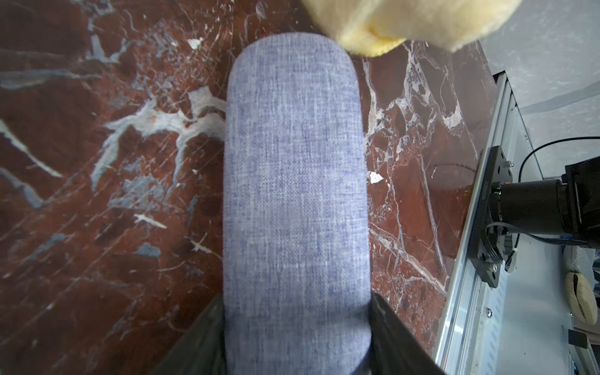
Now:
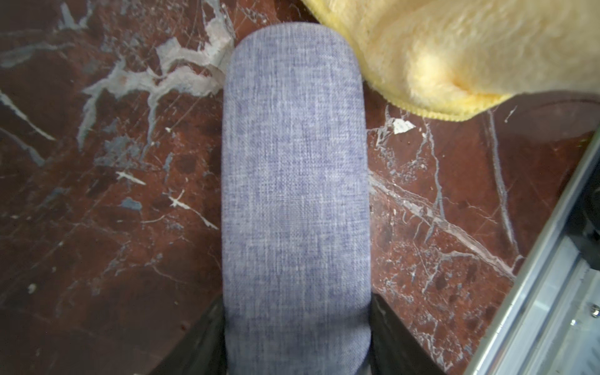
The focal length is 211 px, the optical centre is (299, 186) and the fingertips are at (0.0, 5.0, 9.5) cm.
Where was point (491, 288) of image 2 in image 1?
[434, 305]
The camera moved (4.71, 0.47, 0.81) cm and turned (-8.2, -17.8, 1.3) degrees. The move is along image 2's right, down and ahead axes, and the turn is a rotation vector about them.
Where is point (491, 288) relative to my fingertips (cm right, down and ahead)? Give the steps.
In image 1: (434, 305)
Lens distortion: small
Corrected for the turn = (434, 305) rotated by (8.2, 17.8, -1.3) degrees = (539, 292)
Shift in x = 539 − 491 = 48 px
Pixels from centre = 539 − 299 = 240 px
Depth = (focal length × move right − pixels from centre × move ahead) / shift = (211 × 4.71 − 240 × 0.81) / 48 = (993.81 − 194.4) / 48 = 799.41 / 48 = 16.7 cm
Right of the camera ≈ 15.3 cm
Down from the camera ≈ 7.6 cm
Offset = (right, down, depth) − fingertips = (15.3, 7.6, 16.7) − (0.0, 5.0, 9.5) = (15.3, 2.6, 7.2) cm
Between the fingers? no
